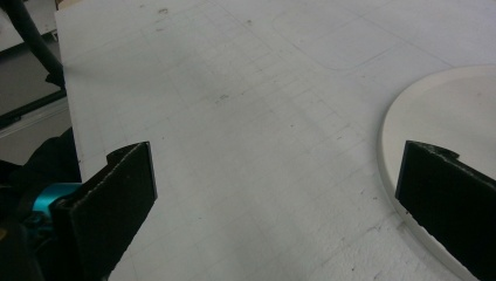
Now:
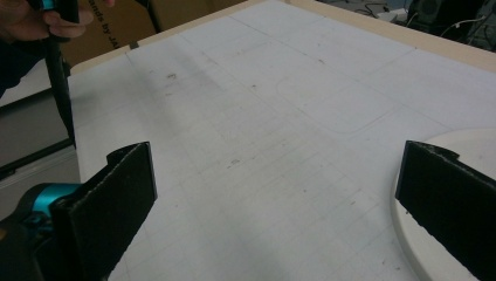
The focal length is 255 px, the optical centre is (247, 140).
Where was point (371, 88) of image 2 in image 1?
[375, 24]
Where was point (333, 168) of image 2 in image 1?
[324, 104]
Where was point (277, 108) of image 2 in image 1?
[272, 44]
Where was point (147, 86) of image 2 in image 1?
[138, 21]
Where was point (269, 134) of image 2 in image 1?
[261, 70]
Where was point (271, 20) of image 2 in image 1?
out of view
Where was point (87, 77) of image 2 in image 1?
[74, 12]
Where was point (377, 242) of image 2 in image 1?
[358, 175]
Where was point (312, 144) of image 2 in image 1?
[305, 81]
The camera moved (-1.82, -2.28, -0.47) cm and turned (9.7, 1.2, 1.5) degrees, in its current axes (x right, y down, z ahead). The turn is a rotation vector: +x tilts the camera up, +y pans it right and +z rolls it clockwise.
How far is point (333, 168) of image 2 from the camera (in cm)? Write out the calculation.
Match in image 1: (324, 104)
Lens distortion: small
Corrected for the turn = (324, 104) rotated by (-9.7, -1.2, -1.5) degrees = (317, 146)
Parallax in y = 146 - 168 = -22 px
Pixels from centre = 146 - 140 = 6 px
Depth = (focal length * move down - pixels from centre * move ahead) / parallax = (255 * (-2.28) - 6 * (-0.47)) / (-22) = (-581.4 - (-2.82)) / (-22) = -578.58 / (-22) = 26.3 cm
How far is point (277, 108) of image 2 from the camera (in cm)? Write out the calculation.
Match in image 1: (272, 44)
Lens distortion: small
Corrected for the turn = (272, 44) rotated by (-9.7, -1.2, -1.5) degrees = (264, 90)
Parallax in y = 90 - 108 = -18 px
Pixels from centre = 90 - 140 = -50 px
Depth = (focal length * move down - pixels from centre * move ahead) / parallax = (255 * (-2.28) - (-50) * (-0.47)) / (-18) = (-581.4 - 23.5) / (-18) = -604.9 / (-18) = 33.6 cm
